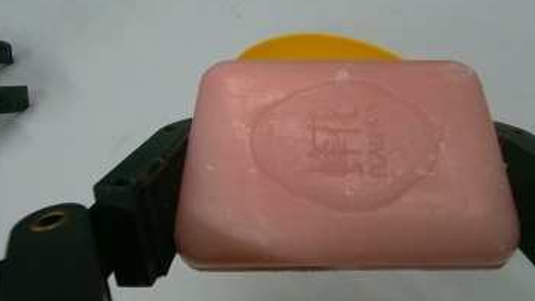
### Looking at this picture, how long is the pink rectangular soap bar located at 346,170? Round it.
7 cm

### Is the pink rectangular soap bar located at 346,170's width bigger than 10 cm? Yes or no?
no

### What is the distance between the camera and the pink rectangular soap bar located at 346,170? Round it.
7 cm

